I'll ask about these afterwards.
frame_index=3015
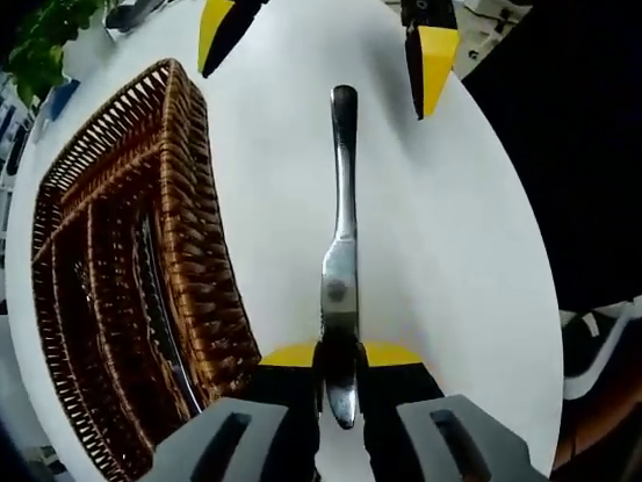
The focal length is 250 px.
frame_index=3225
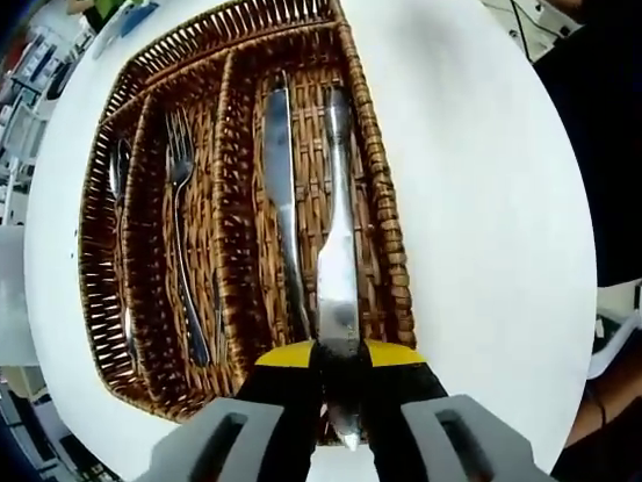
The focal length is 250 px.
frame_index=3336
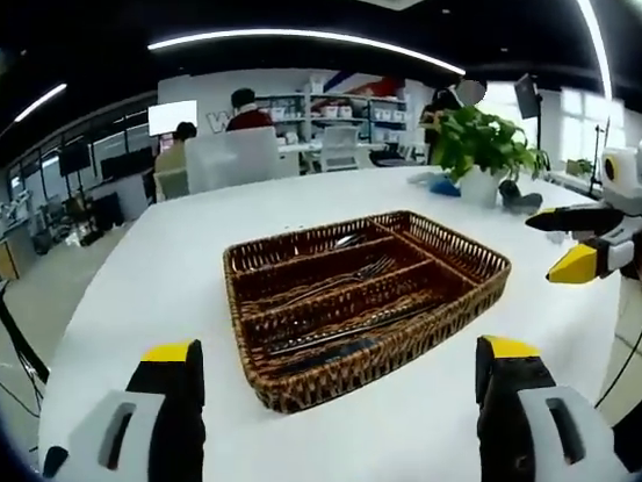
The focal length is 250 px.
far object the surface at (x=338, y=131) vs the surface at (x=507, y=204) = The surface at (x=338, y=131)
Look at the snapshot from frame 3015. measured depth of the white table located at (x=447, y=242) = 0.133 m
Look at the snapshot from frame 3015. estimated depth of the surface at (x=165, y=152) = 0.103 m
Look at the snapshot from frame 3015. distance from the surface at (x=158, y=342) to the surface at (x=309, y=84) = 0.219 m
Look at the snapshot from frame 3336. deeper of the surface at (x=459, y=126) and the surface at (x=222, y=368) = The surface at (x=459, y=126)
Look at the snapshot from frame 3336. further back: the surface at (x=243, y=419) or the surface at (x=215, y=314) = The surface at (x=215, y=314)
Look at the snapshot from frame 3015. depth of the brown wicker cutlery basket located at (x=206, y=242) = 0.122 m
